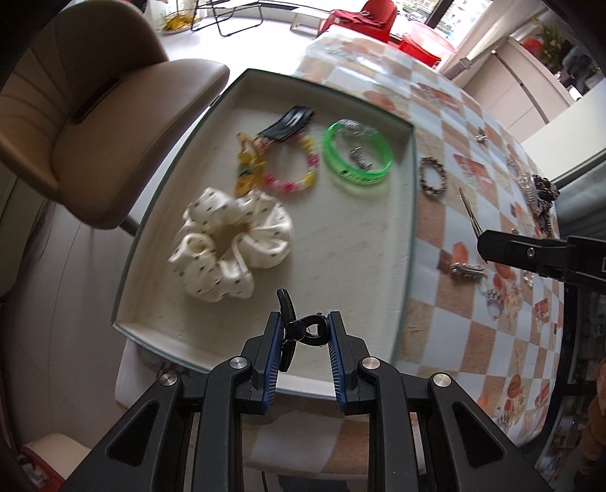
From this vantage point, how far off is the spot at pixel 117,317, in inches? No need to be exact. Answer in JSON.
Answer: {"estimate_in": 5}
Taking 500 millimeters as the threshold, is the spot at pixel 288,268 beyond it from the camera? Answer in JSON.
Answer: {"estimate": false}
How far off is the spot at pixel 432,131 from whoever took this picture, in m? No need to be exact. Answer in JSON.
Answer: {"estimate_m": 0.28}
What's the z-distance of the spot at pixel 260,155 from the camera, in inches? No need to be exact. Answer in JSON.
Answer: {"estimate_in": 8}
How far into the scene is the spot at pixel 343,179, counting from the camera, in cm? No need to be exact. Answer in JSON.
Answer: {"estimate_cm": 22}
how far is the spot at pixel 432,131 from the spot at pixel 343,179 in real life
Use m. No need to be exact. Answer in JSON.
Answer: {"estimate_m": 0.21}
